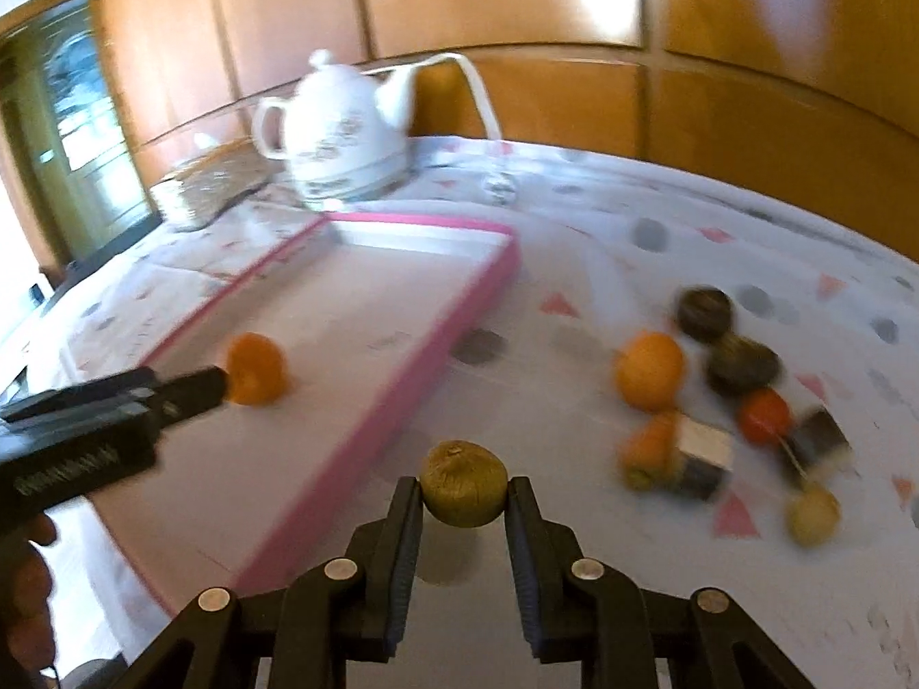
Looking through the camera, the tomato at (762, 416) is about 16.9 centimetres away.
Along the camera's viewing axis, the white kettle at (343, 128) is 38.7 centimetres out.
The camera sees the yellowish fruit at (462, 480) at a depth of 10.7 centimetres.
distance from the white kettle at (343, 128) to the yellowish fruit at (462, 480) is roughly 42.5 centimetres
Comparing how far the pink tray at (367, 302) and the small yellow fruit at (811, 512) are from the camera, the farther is the pink tray.
